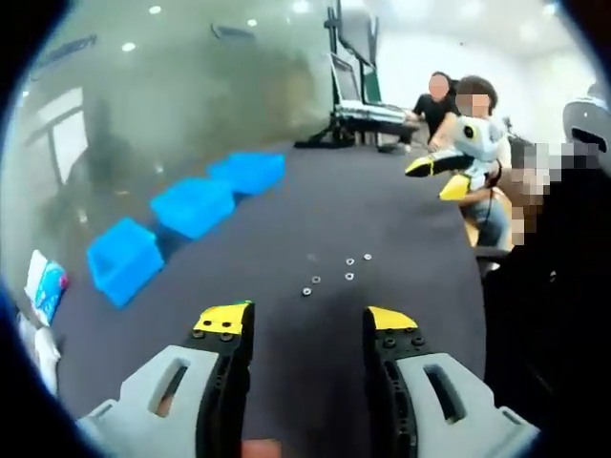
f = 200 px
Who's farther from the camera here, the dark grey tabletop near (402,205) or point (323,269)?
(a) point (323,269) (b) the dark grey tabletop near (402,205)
(b) the dark grey tabletop near (402,205)
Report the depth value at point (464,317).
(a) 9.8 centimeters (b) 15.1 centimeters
(b) 15.1 centimeters
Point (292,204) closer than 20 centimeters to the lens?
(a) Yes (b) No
(b) No
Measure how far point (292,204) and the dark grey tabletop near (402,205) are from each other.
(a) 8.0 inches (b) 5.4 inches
(a) 8.0 inches
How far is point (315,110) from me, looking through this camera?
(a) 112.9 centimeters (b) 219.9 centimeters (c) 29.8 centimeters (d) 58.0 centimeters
(a) 112.9 centimeters
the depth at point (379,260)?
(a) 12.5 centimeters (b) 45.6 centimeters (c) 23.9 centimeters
(c) 23.9 centimeters
